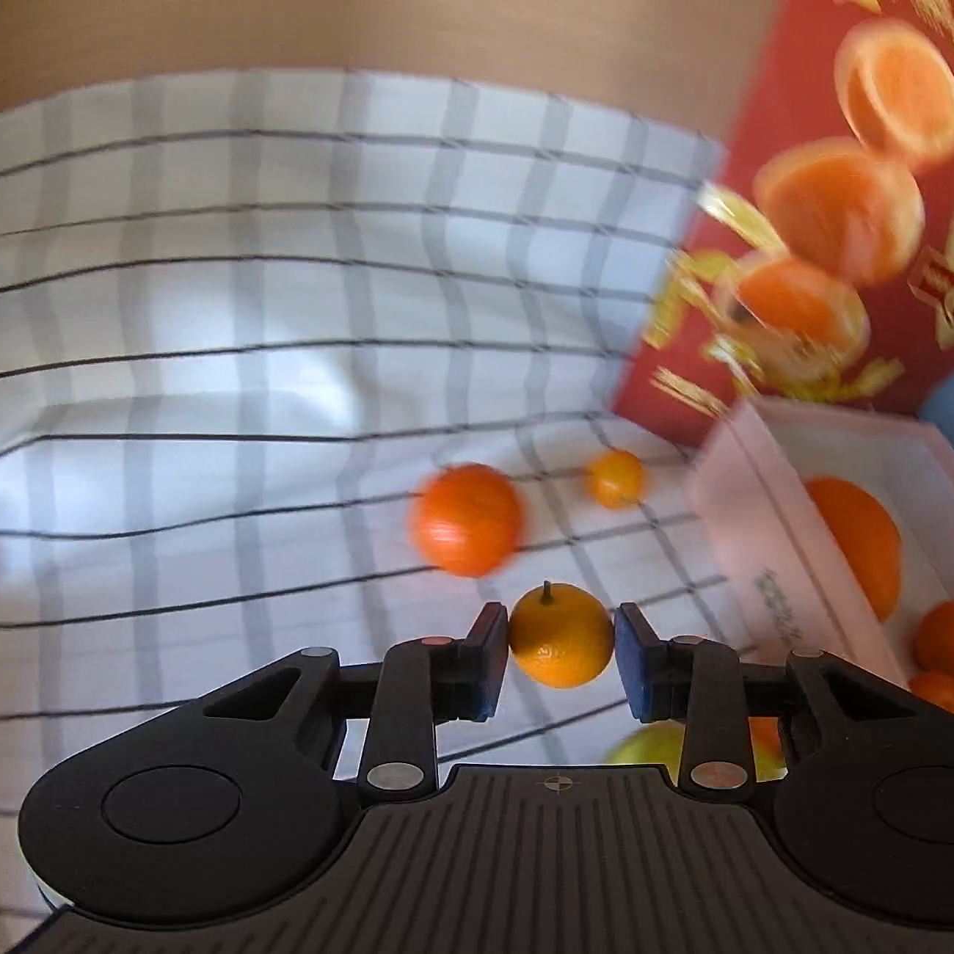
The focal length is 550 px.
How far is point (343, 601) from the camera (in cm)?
20.4
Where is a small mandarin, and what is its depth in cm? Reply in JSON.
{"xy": [562, 646], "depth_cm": 12.6}
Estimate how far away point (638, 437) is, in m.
0.32
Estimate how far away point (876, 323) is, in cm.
25.7
